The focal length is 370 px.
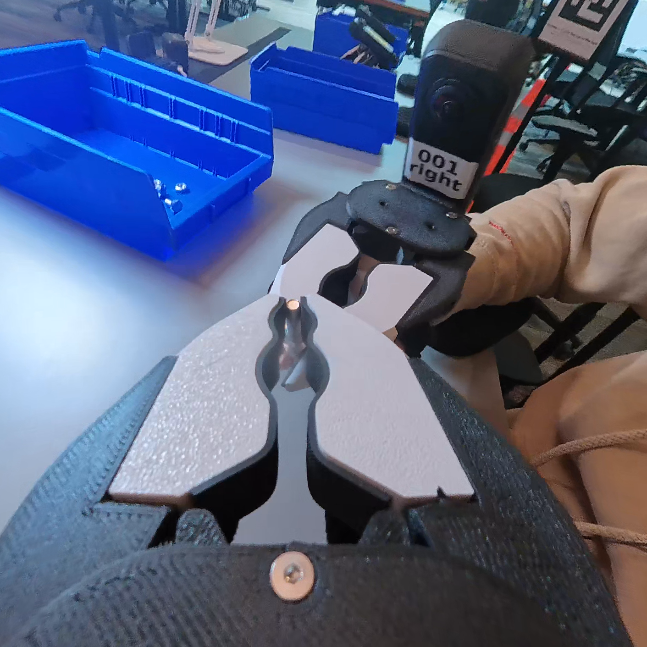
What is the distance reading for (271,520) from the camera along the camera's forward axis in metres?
0.235

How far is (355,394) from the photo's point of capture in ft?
0.280

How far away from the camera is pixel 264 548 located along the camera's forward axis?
5.2 cm

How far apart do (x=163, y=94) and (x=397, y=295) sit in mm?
460

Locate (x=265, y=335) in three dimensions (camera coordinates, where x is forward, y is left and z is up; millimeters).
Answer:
(103, 17, -4)

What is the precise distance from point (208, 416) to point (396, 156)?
0.785 meters

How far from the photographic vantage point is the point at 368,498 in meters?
0.067

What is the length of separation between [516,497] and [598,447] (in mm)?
260

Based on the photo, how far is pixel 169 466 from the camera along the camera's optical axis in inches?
2.60

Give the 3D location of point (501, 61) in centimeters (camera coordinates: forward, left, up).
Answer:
(15.5, -7.0, 10.5)

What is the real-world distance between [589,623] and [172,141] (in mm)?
579

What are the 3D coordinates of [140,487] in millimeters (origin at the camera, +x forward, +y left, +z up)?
(62, 32, -29)

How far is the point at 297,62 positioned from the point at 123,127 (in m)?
0.490

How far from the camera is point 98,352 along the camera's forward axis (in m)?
0.283

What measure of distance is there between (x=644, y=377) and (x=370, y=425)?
0.294 metres

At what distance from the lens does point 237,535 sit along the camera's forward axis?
0.224 meters

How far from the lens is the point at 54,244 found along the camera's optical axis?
34.9cm

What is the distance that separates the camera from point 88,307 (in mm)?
308
